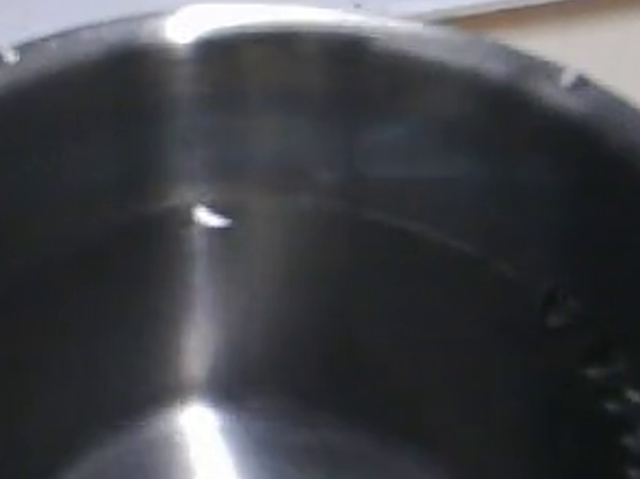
Please tell me the depth of point (246, 300) as seen from the camera. (Unit: inches) Answer: 4.9 inches
In three-dimensional space, how far apart are point (482, 248) and point (246, 300), in inches? Answer: 1.1 inches
depth of point (211, 202)
(Unit: inches) Answer: 4.7 inches
I want to know how far point (482, 248) is from the camera. (Unit: inches) Answer: 4.5 inches
Distance of point (27, 167) from the lens, in inches? Answer: 4.2 inches
the depth at point (543, 274), in inches? Answer: 4.4 inches
So how far away from us is point (406, 174) in this picture, in inches? Answer: 4.6 inches
